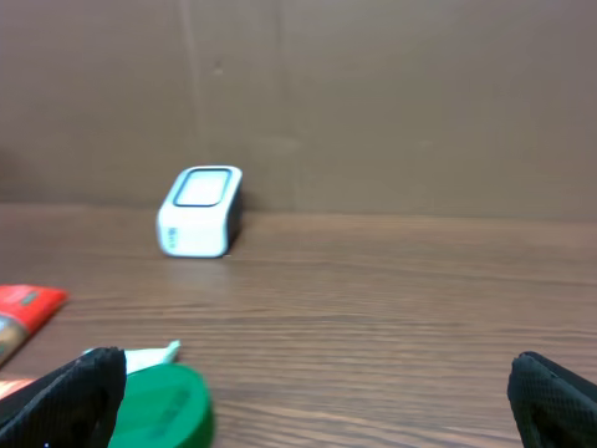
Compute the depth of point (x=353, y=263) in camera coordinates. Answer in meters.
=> around 0.497 m
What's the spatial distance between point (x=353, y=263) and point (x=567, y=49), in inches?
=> around 14.7 in
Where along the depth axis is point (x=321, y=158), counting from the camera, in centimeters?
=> around 61.1 cm
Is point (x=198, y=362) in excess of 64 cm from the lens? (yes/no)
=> no
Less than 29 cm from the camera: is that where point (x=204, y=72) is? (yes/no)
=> no
